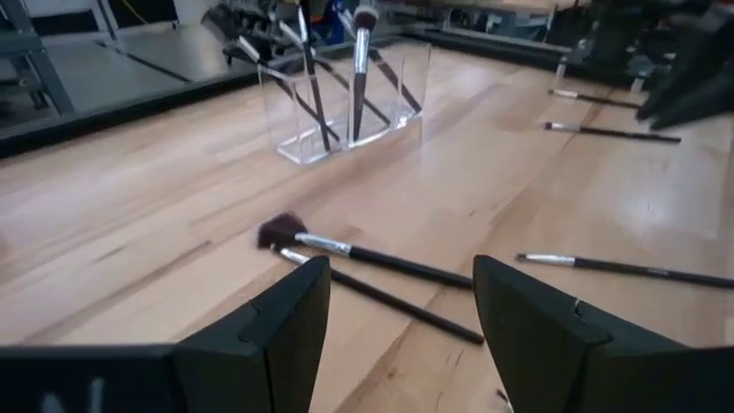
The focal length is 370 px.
the holder at (398, 64) forward distance from tips along the gripper's axis ... 302 mm
the silver ferrule at (312, 240) separation from fingertips ... 152 mm
L/R of the brush at (283, 231) w.r.t. gripper ... left
